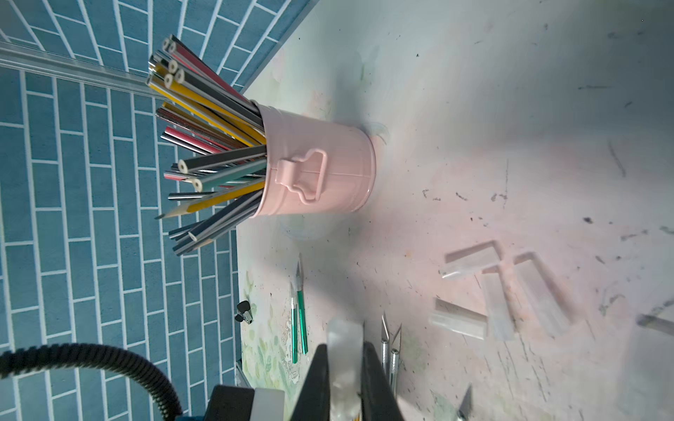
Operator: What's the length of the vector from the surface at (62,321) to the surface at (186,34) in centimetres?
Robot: 60.3
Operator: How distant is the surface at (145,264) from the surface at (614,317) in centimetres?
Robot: 77.8
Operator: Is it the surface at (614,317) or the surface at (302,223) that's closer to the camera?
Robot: surface at (614,317)
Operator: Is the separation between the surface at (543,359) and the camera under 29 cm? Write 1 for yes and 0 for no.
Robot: 1
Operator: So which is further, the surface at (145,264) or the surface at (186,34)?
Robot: surface at (145,264)
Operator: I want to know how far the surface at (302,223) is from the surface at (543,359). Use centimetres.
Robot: 30.3
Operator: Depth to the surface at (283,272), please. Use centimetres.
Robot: 43.6
